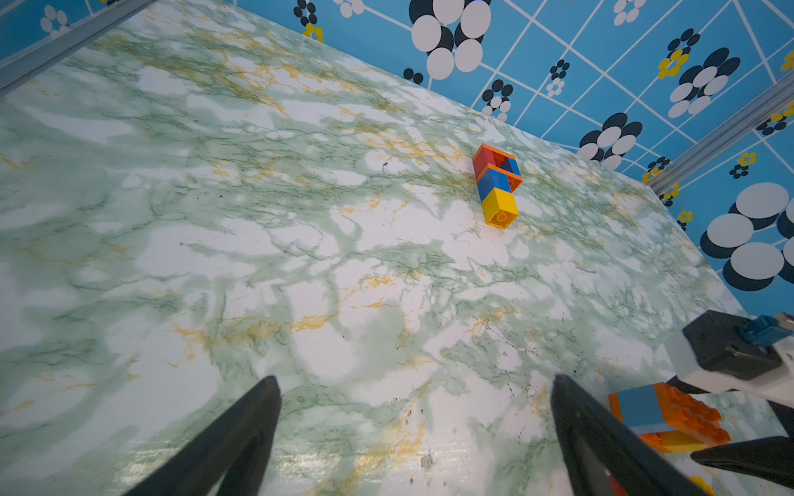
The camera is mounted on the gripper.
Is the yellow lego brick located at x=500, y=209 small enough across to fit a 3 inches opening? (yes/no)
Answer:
Yes
